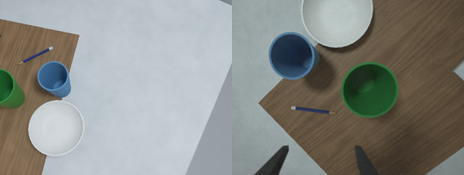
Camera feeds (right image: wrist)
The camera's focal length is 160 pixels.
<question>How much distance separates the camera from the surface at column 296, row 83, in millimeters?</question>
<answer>330 millimeters</answer>
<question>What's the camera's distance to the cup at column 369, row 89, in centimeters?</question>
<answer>33.0 centimeters</answer>
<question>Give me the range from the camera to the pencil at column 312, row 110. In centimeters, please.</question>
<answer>33.3 centimeters</answer>
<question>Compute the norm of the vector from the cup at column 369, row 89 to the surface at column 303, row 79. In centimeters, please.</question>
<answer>14.1 centimeters</answer>
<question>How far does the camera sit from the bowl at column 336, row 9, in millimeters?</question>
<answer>303 millimeters</answer>
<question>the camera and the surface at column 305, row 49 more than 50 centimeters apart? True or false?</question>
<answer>false</answer>
